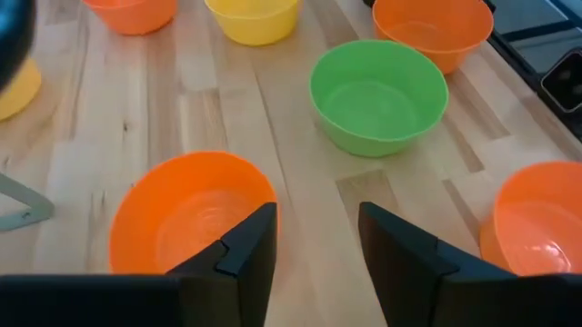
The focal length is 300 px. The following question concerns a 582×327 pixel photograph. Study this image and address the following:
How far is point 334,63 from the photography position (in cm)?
29.0

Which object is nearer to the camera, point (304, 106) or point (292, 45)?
point (304, 106)

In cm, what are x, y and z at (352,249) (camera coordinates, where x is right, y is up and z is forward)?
(4.7, -6.6, 23.5)

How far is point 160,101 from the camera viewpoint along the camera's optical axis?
32.4 cm

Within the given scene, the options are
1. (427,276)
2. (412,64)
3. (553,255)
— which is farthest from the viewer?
(412,64)

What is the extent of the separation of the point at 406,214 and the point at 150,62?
0.335m

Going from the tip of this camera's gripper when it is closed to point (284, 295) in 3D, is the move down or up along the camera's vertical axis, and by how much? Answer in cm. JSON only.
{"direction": "down", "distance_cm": 7.8}

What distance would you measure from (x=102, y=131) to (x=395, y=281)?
1.083 feet

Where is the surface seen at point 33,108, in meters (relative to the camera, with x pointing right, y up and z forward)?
(-0.293, 0.066, 0.328)

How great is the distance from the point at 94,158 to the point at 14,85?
0.413 ft

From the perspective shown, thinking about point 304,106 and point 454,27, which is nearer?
point 304,106

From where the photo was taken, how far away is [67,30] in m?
0.397

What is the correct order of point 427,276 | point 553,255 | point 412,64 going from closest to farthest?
point 427,276, point 553,255, point 412,64

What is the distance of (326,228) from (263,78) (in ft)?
0.610

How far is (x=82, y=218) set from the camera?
259mm

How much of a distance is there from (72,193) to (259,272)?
0.912 ft

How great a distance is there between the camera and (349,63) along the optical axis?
0.298m

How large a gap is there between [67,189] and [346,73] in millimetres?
294

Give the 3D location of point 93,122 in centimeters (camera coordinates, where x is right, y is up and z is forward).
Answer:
(-21.5, 4.8, 31.4)

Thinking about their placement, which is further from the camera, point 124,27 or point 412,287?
point 124,27

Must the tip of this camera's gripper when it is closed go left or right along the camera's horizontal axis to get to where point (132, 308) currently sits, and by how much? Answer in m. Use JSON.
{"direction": "left", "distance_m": 0.030}

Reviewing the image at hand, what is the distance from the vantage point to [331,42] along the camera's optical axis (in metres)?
0.360

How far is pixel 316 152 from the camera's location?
28.2 centimetres

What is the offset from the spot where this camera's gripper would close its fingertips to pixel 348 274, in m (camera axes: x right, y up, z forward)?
(0.033, -0.064, 0.117)

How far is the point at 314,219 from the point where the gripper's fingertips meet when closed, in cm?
14.3

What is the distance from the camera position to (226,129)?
0.986 ft

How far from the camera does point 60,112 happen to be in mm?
324
